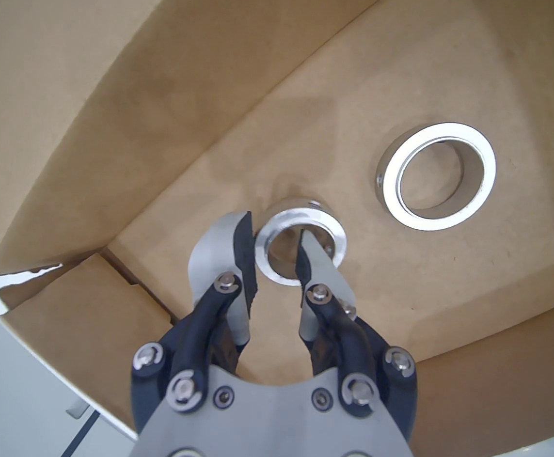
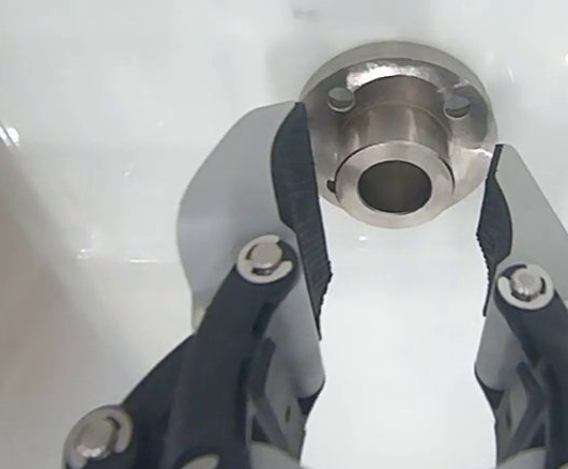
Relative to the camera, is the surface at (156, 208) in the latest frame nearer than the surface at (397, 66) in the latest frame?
no
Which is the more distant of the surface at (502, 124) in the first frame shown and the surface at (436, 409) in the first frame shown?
surface at (436, 409) in the first frame shown
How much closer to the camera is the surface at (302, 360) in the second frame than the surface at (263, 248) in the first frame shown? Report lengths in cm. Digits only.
2.3
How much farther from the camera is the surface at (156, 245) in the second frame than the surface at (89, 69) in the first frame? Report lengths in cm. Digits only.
12.4
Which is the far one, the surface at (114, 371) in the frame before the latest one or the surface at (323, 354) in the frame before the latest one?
surface at (114, 371) in the frame before the latest one
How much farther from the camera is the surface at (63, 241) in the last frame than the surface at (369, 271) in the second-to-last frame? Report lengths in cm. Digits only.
4.7
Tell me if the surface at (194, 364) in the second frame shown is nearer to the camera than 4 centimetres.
no
